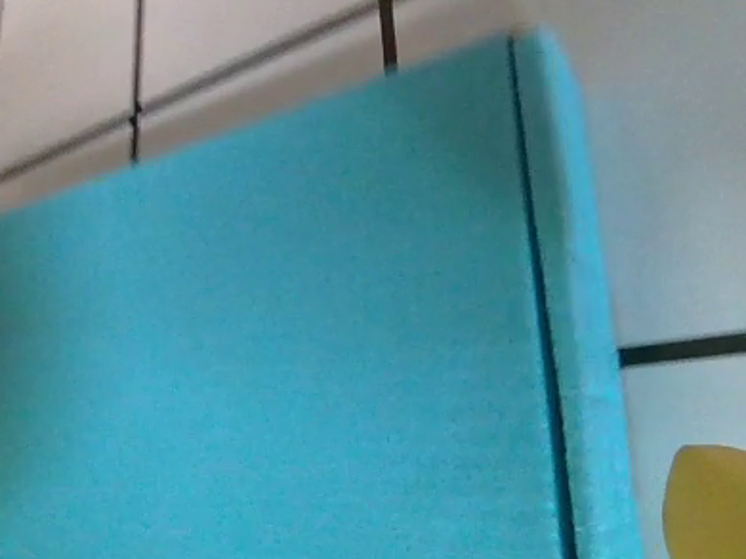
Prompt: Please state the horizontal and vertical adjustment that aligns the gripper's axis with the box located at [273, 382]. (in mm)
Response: Left 6 mm, then down 29 mm

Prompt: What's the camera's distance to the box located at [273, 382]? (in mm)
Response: 158 mm

